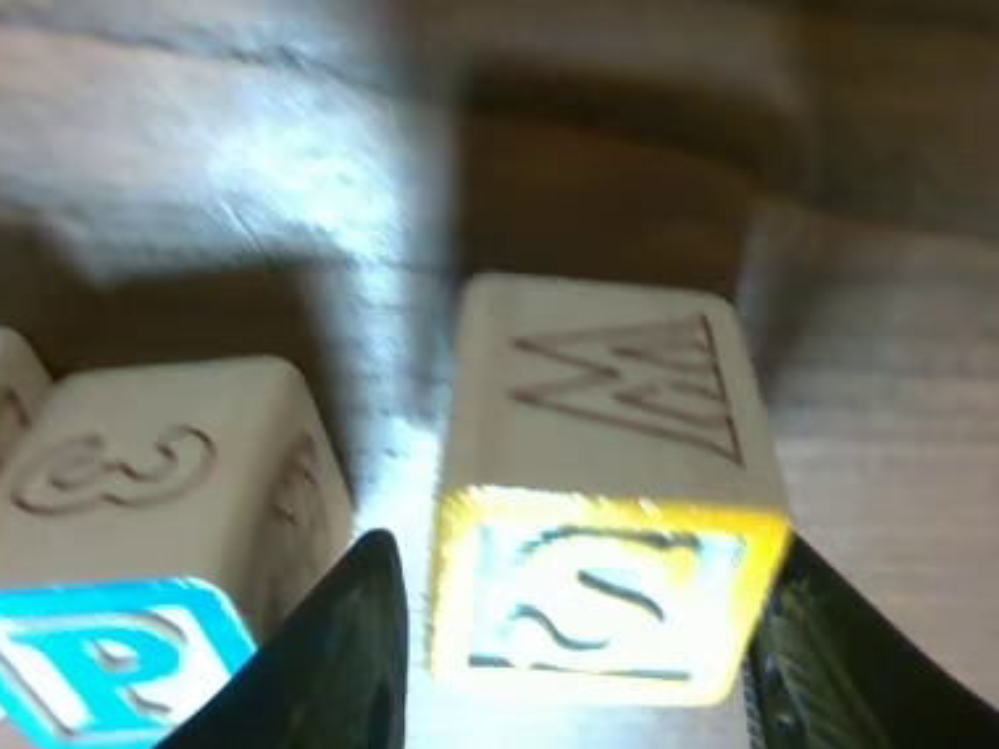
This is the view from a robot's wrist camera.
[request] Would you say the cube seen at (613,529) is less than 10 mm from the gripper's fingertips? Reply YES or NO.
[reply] NO
